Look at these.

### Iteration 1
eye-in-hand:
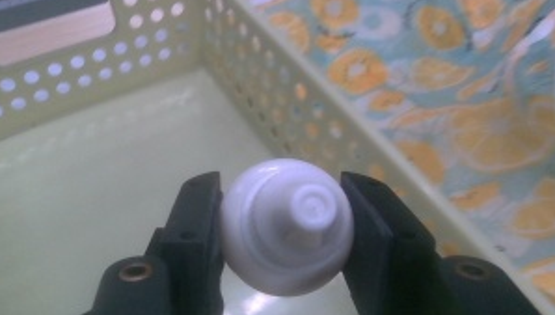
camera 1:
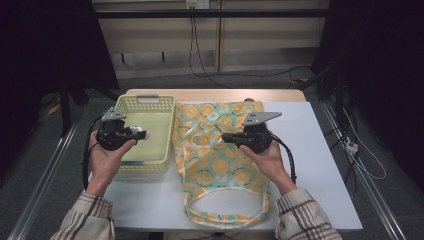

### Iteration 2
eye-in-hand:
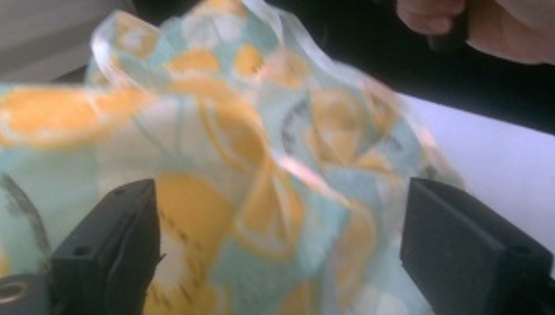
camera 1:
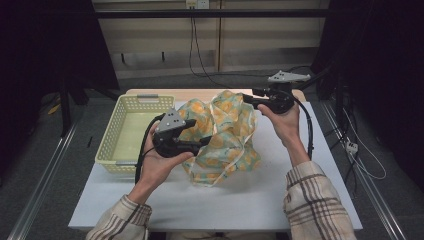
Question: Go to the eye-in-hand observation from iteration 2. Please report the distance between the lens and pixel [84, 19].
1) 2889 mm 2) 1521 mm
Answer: 2

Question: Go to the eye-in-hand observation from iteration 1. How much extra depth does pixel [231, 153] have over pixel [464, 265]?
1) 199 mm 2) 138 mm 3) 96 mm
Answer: 1

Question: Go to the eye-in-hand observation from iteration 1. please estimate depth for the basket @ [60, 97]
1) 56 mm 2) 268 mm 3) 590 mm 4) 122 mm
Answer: 2

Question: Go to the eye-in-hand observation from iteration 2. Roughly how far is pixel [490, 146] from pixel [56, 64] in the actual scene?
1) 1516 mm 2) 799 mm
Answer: 1

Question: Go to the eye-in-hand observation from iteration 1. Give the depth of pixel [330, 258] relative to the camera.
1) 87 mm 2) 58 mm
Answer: 1

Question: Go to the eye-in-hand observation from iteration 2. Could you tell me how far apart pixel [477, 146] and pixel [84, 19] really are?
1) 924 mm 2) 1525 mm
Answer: 2

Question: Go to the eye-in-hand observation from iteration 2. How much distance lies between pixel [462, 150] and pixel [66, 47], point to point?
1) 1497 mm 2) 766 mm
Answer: 1

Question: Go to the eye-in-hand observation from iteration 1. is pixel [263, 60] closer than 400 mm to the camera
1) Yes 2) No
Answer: 1

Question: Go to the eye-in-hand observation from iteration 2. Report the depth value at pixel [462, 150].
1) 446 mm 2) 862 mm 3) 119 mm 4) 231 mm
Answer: 1

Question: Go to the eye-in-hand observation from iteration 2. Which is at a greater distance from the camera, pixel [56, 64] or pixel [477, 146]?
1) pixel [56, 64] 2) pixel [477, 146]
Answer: 1

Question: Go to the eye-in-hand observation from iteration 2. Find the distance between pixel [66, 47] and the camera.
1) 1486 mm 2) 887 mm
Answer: 1

